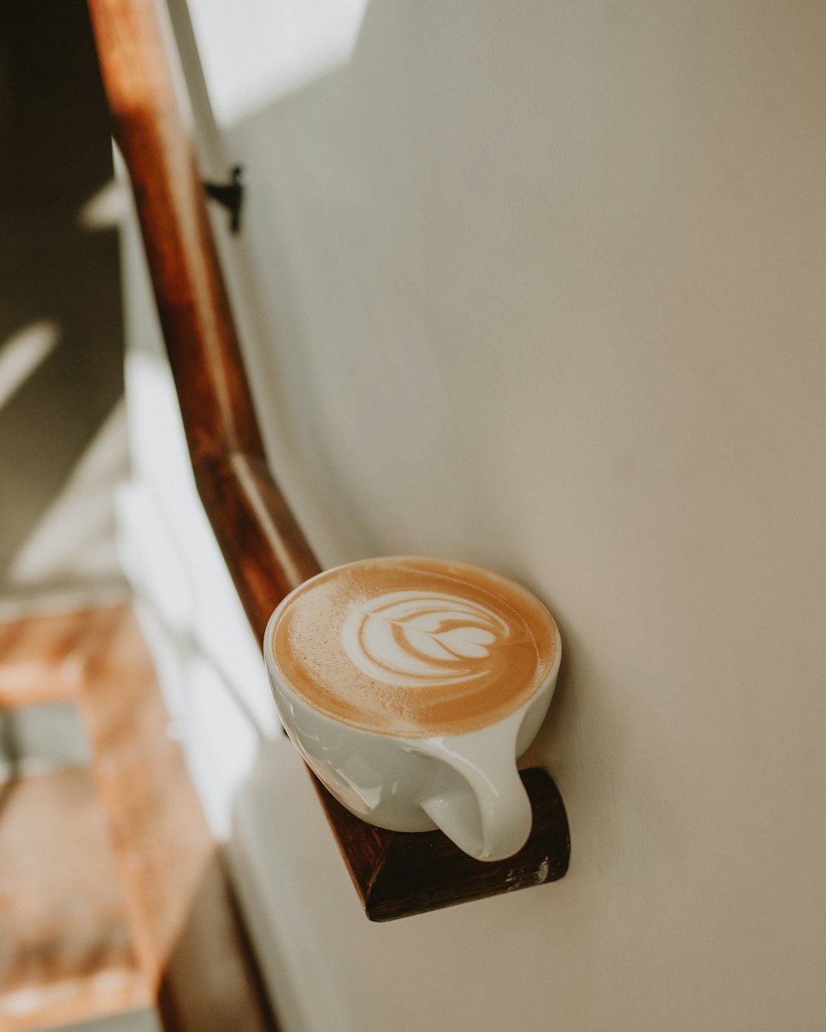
the white ceramic cup width, estimated - 0.094 m.
the cup handle distance from viewpoint - 0.330 m.
the white ceramic cup z distance from camera - 0.344 m.
